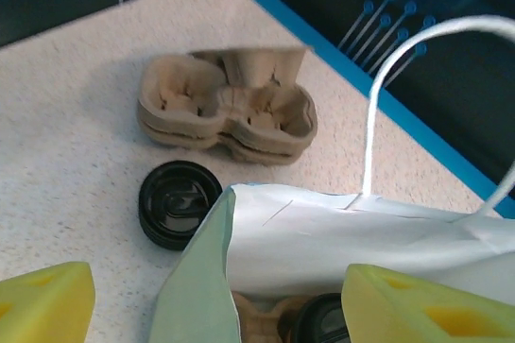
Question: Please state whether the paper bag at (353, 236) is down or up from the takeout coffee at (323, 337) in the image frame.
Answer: up

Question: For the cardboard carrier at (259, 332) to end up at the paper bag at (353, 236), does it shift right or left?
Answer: right

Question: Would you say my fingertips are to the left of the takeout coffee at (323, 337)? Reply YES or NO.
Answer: YES

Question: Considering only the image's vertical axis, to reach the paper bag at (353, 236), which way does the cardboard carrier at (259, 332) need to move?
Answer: up

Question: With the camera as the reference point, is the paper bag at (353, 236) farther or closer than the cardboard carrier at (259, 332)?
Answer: closer

